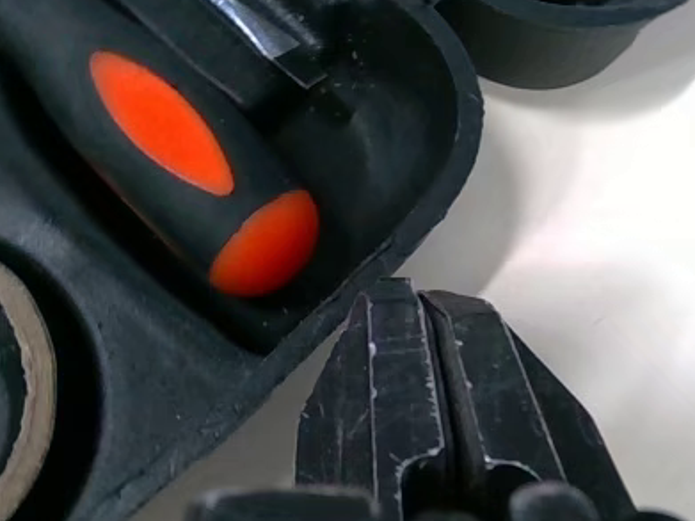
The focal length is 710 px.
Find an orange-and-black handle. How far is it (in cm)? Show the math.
Location: (164, 148)
Edge pixels: (65, 136), (162, 44)
Size in pixels = sqrt((162 - 65)**2 + (136 - 44)**2) = 134 px
Physical size ~ 2.4 cm
Depth = focal length * physical size / size in pixels = 710 * 2.4 / 134 = 12.7 cm
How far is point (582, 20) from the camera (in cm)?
13.4
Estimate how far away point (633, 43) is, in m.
0.153
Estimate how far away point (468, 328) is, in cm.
8.5
